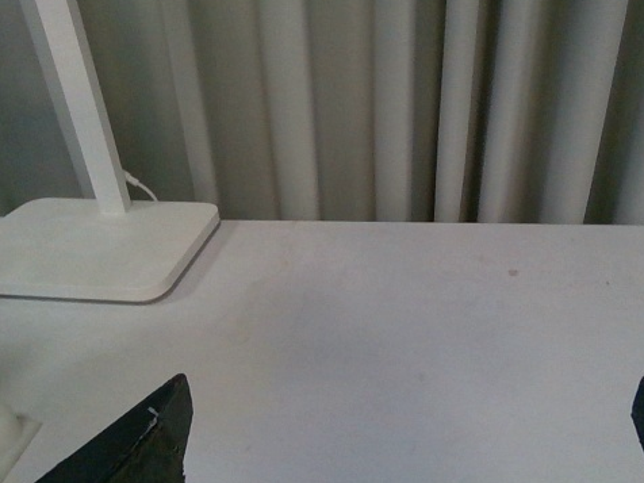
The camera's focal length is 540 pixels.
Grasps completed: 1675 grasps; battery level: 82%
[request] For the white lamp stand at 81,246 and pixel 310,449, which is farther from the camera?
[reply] Farther: the white lamp stand at 81,246
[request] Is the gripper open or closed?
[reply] It is open.
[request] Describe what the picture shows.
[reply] A mostly bare table stands in front of a pleated curtain, with a flat stand base and upright post at the left and dark gripper fingers at the bottom edges.
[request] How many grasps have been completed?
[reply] 1675 grasps have been completed.
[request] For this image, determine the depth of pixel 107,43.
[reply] Pixel 107,43 sits about 56.5 centimetres away.
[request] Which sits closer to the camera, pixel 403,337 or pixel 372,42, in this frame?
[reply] Pixel 403,337.
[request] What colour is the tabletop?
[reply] The tabletop is white.
